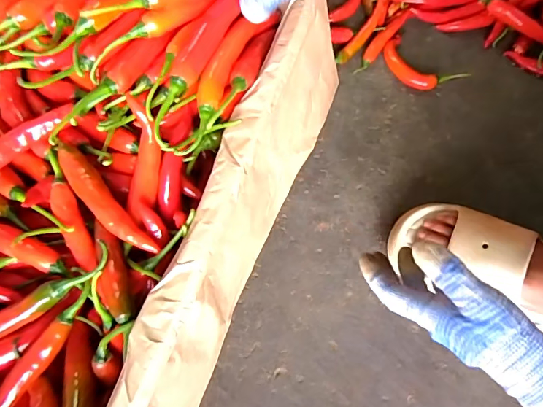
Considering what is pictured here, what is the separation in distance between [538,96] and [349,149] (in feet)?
0.900

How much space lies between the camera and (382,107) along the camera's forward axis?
549 mm

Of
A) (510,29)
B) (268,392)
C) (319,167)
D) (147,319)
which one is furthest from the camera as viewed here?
(510,29)

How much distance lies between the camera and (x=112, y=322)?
27.6 cm

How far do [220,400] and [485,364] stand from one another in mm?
275

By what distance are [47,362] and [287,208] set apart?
0.976 ft

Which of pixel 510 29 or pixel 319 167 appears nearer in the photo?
pixel 319 167

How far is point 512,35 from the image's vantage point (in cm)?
58.0

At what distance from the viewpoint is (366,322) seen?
458mm

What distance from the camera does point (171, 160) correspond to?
31.7 cm

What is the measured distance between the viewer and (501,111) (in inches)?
21.51

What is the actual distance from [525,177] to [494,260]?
0.599 ft

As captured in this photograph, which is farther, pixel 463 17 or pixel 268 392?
pixel 463 17

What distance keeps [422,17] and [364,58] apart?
112mm

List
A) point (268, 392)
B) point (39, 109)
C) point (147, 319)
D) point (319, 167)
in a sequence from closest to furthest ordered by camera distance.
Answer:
point (147, 319) → point (39, 109) → point (268, 392) → point (319, 167)

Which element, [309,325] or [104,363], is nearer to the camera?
[104,363]

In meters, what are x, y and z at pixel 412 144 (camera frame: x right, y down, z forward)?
(0.183, -0.076, 0.529)

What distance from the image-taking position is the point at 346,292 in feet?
1.537

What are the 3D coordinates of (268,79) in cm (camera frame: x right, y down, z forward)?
(-0.2, -9.4, 31.0)

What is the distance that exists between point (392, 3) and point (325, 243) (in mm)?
361

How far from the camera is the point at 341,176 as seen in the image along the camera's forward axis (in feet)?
1.690

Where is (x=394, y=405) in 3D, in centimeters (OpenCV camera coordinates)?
(12.9, 21.3, 42.9)

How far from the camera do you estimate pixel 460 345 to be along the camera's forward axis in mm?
270
